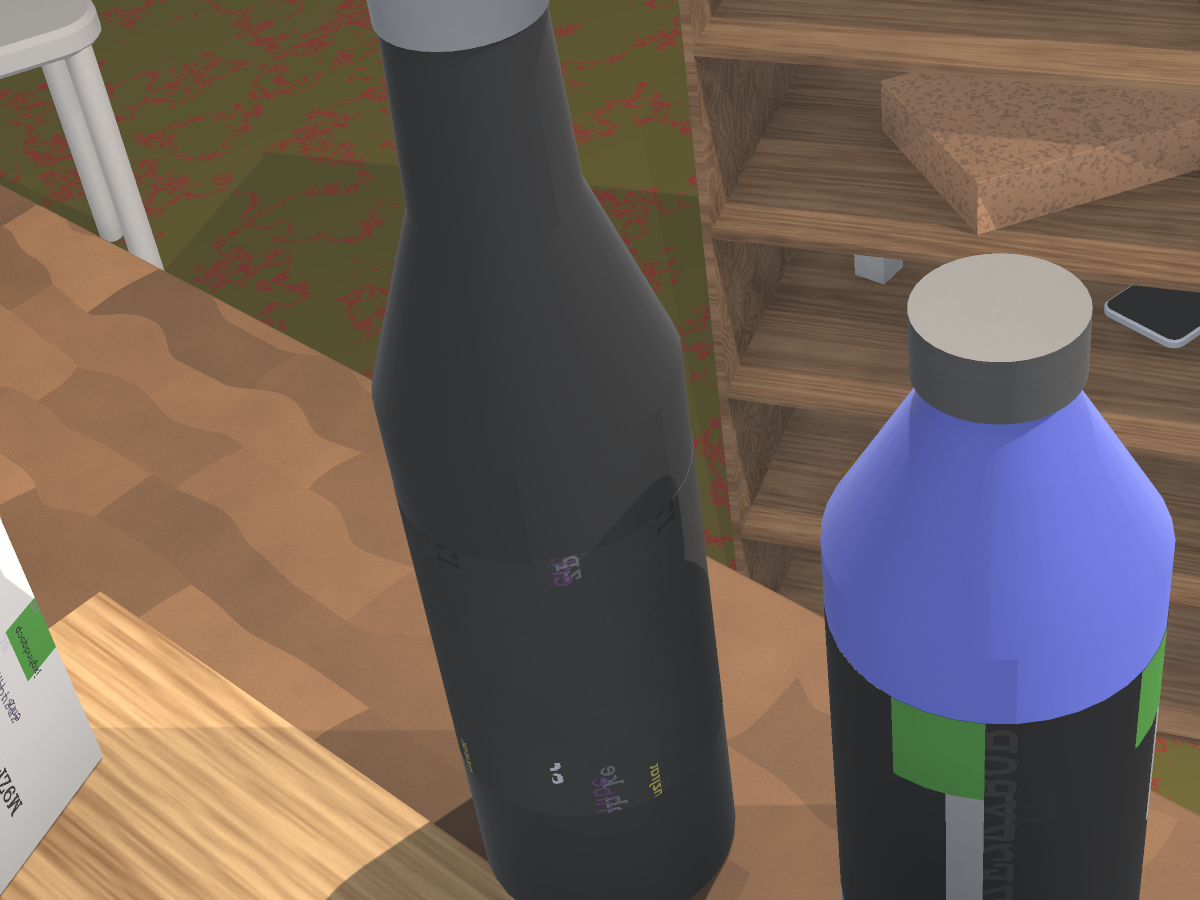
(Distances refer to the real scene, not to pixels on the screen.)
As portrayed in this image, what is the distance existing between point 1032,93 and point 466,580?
1.137 m

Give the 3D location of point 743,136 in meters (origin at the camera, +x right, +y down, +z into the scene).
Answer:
(0.108, -0.236, 1.449)

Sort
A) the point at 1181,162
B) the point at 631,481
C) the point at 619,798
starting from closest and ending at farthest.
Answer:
the point at 631,481, the point at 619,798, the point at 1181,162

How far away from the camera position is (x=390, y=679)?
1.649 ft

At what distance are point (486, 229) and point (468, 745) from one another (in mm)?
132

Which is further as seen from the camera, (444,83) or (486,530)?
(486,530)

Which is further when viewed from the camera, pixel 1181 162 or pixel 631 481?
pixel 1181 162

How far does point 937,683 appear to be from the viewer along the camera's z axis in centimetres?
33.6

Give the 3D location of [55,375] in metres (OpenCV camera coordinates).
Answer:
(-0.176, -0.024, 0.624)

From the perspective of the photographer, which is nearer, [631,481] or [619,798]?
[631,481]

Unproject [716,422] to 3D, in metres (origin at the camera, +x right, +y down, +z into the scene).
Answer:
(0.119, -0.028, 1.959)

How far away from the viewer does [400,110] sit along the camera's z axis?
12.66 inches

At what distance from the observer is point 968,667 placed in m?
0.330

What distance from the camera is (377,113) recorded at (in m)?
2.518

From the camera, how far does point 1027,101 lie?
140.6 cm

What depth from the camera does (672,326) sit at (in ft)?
1.202

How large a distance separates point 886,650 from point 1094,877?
0.074 metres

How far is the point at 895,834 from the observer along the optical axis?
1.218 feet

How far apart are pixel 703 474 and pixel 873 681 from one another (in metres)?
1.554

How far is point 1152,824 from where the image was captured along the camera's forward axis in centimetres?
44.0

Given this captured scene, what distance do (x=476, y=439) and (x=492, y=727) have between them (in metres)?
0.080

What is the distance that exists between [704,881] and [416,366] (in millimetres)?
157

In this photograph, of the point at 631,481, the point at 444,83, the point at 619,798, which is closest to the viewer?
the point at 444,83
